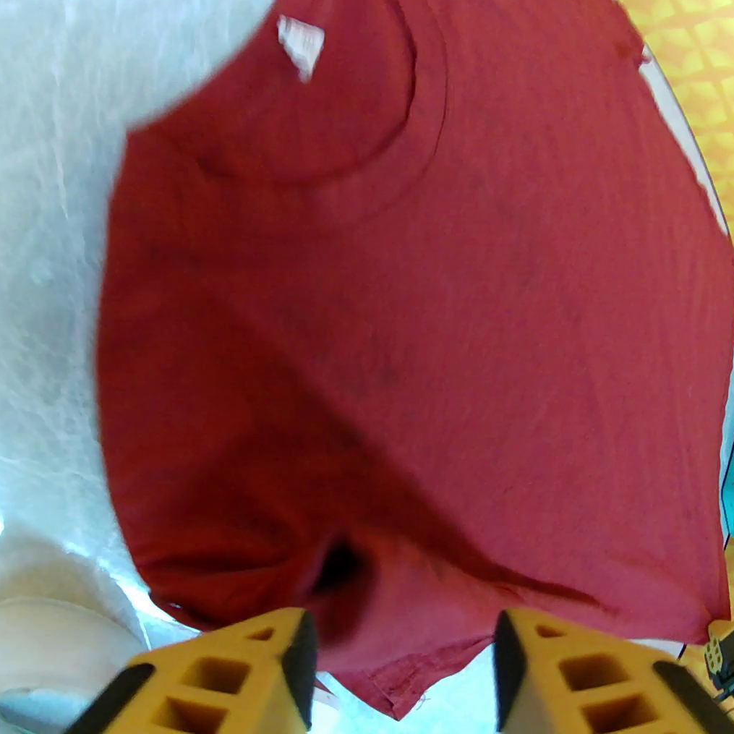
- how far is the shirt seen at 436,283 in front of gripper along the direction its pointing
Report lengths in centimeters. Reply in plain English.
- Roughly 14.6 centimetres.
- Is my end effector aligned on the shirt seen at 436,283 inside 2 centimetres? Reply YES or NO.
- NO
